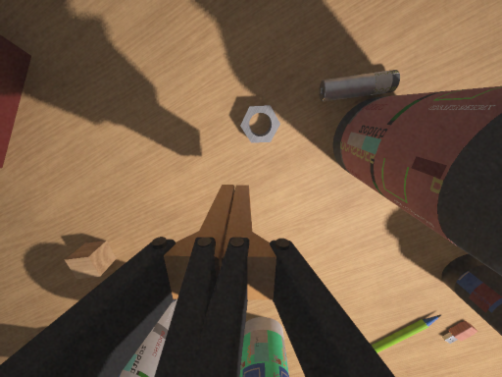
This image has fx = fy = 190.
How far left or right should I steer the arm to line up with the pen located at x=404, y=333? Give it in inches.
Around 7.9 in right.

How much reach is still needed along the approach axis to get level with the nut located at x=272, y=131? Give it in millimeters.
Estimated 41 mm.

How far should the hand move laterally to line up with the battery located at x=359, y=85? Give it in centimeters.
It comes to 8.3 cm right.

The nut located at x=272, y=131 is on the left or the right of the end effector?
Looks like right.

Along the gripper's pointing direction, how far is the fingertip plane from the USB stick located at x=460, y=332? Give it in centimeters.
That'd be 4.1 cm.

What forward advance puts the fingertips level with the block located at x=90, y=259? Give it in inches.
About 1.1 in along the axis.

